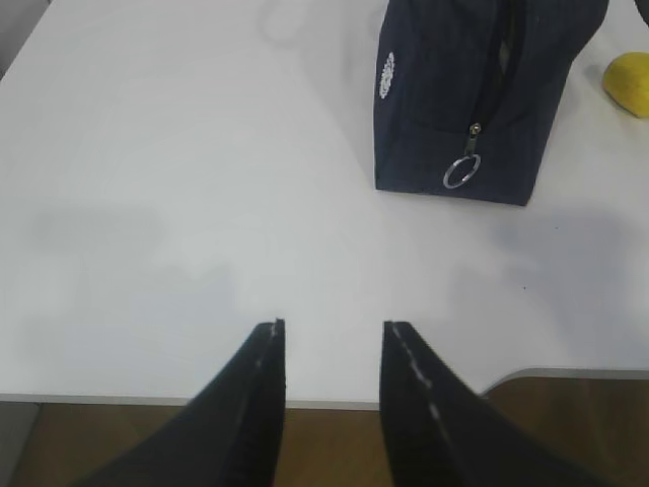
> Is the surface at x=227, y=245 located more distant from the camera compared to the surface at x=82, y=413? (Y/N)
Y.
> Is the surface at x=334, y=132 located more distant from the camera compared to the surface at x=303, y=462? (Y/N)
Y.
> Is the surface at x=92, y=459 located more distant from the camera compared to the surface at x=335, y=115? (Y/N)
N.
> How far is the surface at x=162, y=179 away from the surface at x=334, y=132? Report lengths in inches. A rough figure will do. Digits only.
5
